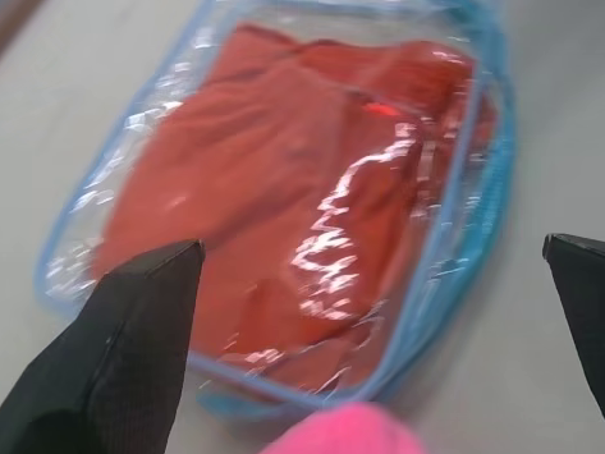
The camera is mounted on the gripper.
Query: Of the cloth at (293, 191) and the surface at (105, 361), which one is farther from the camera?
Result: the cloth at (293, 191)
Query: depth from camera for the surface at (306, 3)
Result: about 332 millimetres
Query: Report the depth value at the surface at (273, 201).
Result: about 235 millimetres
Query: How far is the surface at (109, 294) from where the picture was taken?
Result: about 74 millimetres
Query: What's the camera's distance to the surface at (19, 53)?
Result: about 435 millimetres
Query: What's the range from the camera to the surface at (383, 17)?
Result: about 303 millimetres
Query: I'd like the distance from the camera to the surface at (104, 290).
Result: about 75 millimetres
